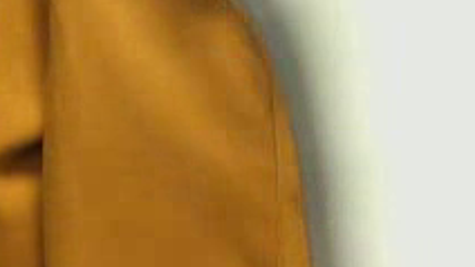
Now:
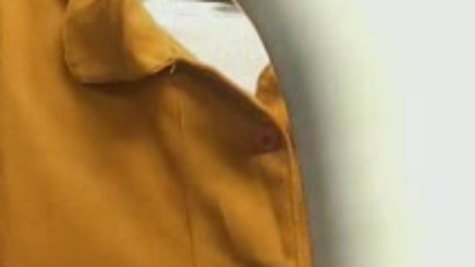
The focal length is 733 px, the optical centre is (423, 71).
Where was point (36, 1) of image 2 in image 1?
out of view
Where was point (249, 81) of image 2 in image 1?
out of view
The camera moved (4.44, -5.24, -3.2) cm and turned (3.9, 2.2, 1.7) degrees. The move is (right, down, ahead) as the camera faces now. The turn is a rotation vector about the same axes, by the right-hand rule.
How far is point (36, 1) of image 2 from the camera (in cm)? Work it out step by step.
Same point in image 1: out of view, so can't triangulate
Estimated depth ≈ 40.9 cm
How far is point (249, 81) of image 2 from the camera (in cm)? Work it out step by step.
Same point in image 1: out of view, so can't triangulate
Estimated depth ≈ 40.7 cm
